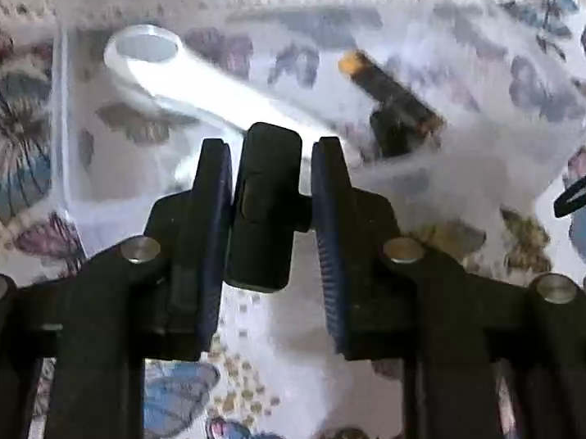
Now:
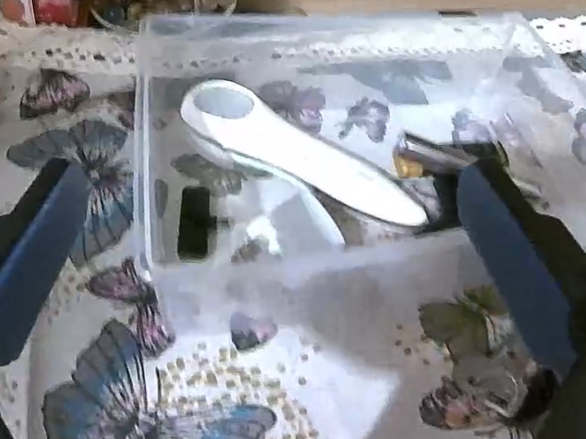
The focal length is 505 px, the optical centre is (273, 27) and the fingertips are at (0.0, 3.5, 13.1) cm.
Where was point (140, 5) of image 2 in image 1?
out of view
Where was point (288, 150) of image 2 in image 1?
[216, 97]
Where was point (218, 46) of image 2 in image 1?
out of view
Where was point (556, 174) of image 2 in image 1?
[492, 117]
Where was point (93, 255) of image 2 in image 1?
[20, 210]
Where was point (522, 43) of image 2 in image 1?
out of view
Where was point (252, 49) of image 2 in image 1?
out of view
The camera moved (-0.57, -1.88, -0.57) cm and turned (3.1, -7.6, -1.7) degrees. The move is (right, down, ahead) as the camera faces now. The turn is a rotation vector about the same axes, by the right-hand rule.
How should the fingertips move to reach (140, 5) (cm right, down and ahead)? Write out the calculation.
In image 1: out of view, so can't triangulate
Depth by eye ≈ 33.4 cm
Right of the camera ≈ -9.0 cm
Down from the camera ≈ -1.5 cm
Offset = (right, down, depth) - fingertips = (-9.0, -1.5, 33.4) - (0.0, 3.5, 13.1) = (-9.0, -5.0, 20.3) cm
Between the fingers? no
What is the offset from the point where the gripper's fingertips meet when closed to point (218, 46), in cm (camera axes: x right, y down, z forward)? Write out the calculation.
In image 1: out of view, so can't triangulate
Depth by eye ≈ 32.3 cm
Right of the camera = (x - centre x) · depth / focal length = (218 - 273) · 32.3 / 505 = -3.5 cm
Down from the camera = (y - centre y) · depth / focal length = (46 - 27) · 32.3 / 505 = 1.2 cm
Offset = (right, down, depth) - fingertips = (-3.5, 1.2, 32.3) - (0.0, 3.5, 13.1) = (-3.5, -2.3, 19.2) cm
Between the fingers? no
